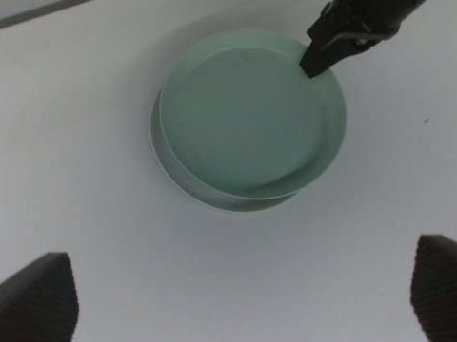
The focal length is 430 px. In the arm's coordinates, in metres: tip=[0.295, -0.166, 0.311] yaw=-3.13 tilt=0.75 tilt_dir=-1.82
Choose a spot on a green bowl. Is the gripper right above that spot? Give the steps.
Green bowl: at (248, 114)
Spot straight below the gripper: (162, 311)
Gap right in the image ≈ 0.095 m
Gap up in the image ≈ 0.209 m
Image right, in the arm's axes = (cos(yaw), sin(yaw)) = (cos(-3.13), sin(-3.13)) = (-1.000, -0.012)
Image up, in the arm's axes = (-sin(yaw), cos(yaw)) = (0.012, -1.000)
Move = gap right × image right + gap up × image up = 0.095 × (-1.000, -0.012) + 0.209 × (0.012, -1.000) = (-0.092, -0.210) m
New position = tip + move = (0.295, -0.166) + (-0.092, -0.210) = (0.203, -0.376) m
Length of the move = √((-0.092)² + (-0.210)²) = 0.229 m
Lined up (within 0.02 m)? 0.229 ≥ 0.02, so no
